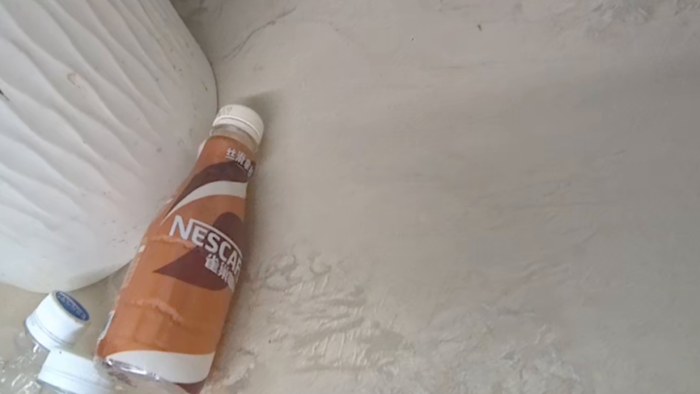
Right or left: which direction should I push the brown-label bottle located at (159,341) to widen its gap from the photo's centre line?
Left
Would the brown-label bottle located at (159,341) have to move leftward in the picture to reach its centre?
No
